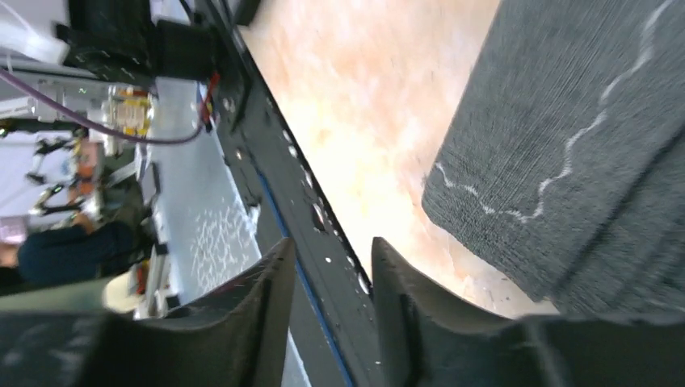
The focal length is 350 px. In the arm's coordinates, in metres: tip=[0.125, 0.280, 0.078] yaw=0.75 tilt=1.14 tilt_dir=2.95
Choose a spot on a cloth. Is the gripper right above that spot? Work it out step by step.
Cloth: at (555, 183)
Spot straight below the gripper: (427, 231)
Gap right in the image: about 0.064 m
Gap up in the image: about 0.026 m
Image right, in the arm's axes = (cos(yaw), sin(yaw)) = (cos(0.75), sin(0.75)) = (0.732, 0.682)
Image up, in the arm's axes = (-sin(yaw), cos(yaw)) = (-0.682, 0.732)
Move = gap right * image right + gap up * image up = 0.064 * (0.732, 0.682) + 0.026 * (-0.682, 0.732) = (0.029, 0.063) m
Goal = tip + move = (0.125, 0.280) + (0.029, 0.063) = (0.154, 0.343) m
Distance to move = sqrt(0.029^2 + 0.063^2) = 0.069 m
Lined up (within 0.02 m)? 0.069 >= 0.02, so no
